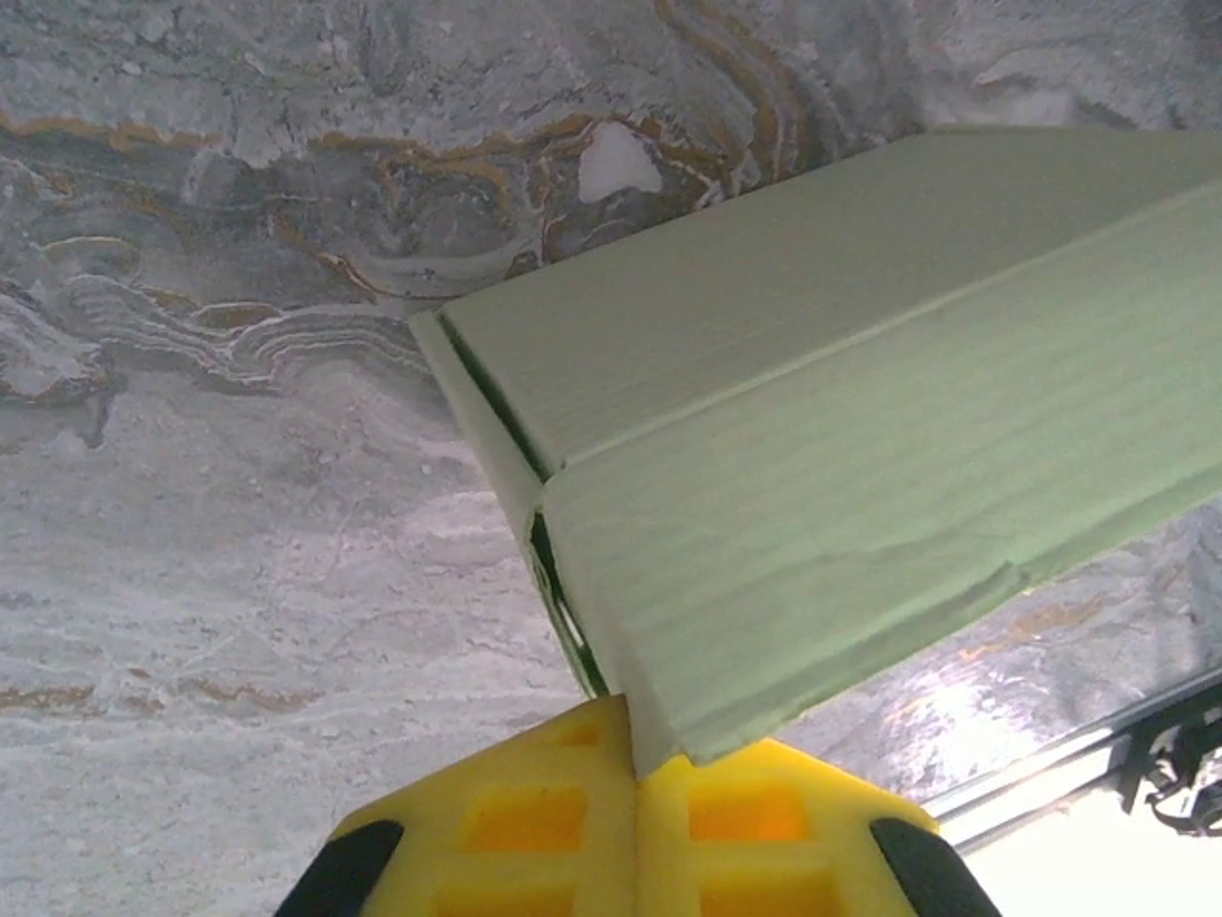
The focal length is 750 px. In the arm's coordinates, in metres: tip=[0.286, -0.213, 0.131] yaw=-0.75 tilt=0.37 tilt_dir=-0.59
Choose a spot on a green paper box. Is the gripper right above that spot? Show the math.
Green paper box: at (799, 425)
Going straight down, the gripper lands at: (468, 434)
Offset right in the picture ~ 0.023 m
Offset up in the picture ~ 0.037 m
Picture right, in the arm's axes = (cos(yaw), sin(yaw)) = (cos(-0.75), sin(-0.75)) = (0.732, -0.682)
Picture up, in the arm's axes = (-sin(yaw), cos(yaw)) = (0.682, 0.732)
Move = offset right * picture right + offset up * picture up = 0.023 * (0.732, -0.682) + 0.037 * (0.682, 0.732) = (0.042, 0.011) m
Target = tip + move = (0.286, -0.213) + (0.042, 0.011) = (0.328, -0.202) m
Length of the move = sqrt(0.042**2 + 0.011**2) = 0.043 m
Lined up (within 0.02 m)? 0.043 >= 0.02, so no
